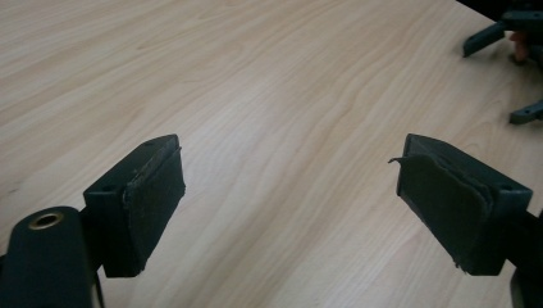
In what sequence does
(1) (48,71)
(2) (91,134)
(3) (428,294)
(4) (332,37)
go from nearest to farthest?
1. (3) (428,294)
2. (2) (91,134)
3. (1) (48,71)
4. (4) (332,37)

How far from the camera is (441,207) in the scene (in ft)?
0.265

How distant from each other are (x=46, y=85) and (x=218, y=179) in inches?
6.70

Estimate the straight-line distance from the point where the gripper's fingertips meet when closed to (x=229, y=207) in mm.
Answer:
107

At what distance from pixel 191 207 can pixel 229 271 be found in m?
0.052

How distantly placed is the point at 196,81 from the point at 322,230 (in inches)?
6.75

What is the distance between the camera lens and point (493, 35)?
31.2 centimetres

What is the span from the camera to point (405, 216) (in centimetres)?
21.8

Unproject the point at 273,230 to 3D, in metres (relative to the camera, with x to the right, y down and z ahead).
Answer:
(0.001, 0.054, 0.199)

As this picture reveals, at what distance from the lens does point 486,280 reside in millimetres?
201

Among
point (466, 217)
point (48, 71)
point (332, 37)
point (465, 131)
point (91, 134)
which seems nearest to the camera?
point (466, 217)

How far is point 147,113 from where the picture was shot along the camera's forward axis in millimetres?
234

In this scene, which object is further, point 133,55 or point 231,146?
point 133,55

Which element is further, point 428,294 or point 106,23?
point 106,23

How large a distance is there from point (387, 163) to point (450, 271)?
0.091 metres

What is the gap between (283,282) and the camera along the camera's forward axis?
0.601ft

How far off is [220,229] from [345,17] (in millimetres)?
286

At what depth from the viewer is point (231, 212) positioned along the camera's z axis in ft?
0.661

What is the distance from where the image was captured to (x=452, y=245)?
0.253 feet

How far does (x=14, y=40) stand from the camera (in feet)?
0.832

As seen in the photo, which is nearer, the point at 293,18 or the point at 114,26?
the point at 114,26

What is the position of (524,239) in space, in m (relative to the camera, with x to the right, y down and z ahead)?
(0.058, 0.019, 0.063)

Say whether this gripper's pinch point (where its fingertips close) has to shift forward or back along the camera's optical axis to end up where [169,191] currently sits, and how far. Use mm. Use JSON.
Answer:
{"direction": "back", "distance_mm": 22}

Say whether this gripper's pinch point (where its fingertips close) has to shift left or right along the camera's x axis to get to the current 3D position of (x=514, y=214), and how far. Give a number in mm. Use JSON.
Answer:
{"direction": "right", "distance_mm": 47}

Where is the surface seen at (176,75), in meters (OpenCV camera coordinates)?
(-0.089, -0.074, 0.259)

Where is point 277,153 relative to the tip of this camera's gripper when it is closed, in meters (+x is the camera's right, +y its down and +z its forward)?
(-0.005, -0.003, 0.119)

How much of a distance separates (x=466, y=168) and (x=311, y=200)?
144 millimetres
